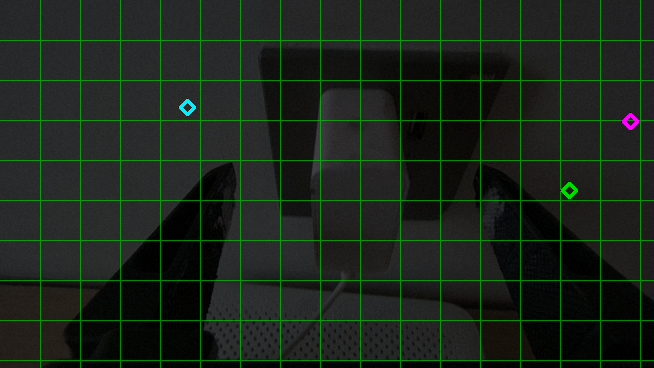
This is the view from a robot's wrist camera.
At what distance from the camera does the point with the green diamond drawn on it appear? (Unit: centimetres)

17.3 centimeters

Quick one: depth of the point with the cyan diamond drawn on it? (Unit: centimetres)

14.5 centimeters

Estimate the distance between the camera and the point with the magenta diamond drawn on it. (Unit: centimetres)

14.2 centimeters

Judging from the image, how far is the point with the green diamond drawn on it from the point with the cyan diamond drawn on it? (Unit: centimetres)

19.3 centimeters

